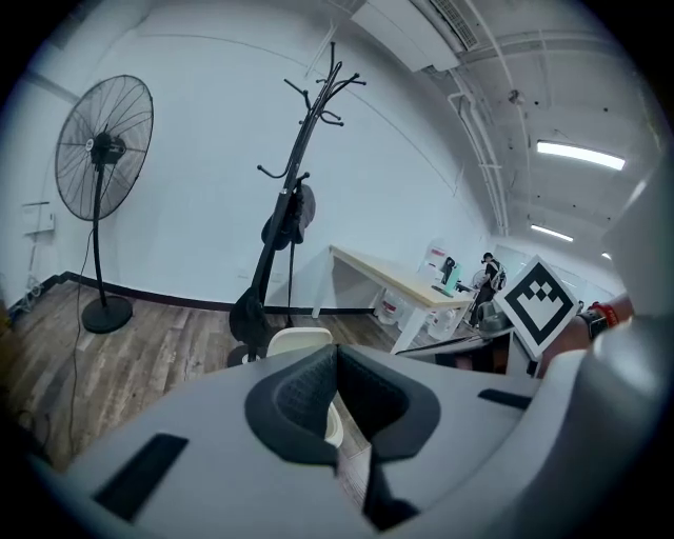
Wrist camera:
Input: How far does pixel [397, 336] lie from the point of view of this shot? A rough figure will do.
Output: 1.8 m.
Input: what depth is pixel [349, 260] at
A rough figure will do.
Output: 1.2 m.
Input: Tell me the distance from the camera to pixel [215, 243]. A rough figure will do.
Output: 1.0 m.
Input: How much deeper does pixel [431, 217] sit in the image than pixel [369, 334]? A rough figure will do.
Output: 0.5 m.
Input: If I'm looking through this camera, how far away is pixel [266, 136]? A rough figure will do.
Output: 0.9 m.
Input: How far do you reckon pixel [431, 217] is from pixel [397, 336]? A rough figure will do.
Output: 1.8 m.
Input: Tell me how far into the scene pixel [259, 228] sits, measured from the camera. A rough figure will do.
Output: 1.2 m.
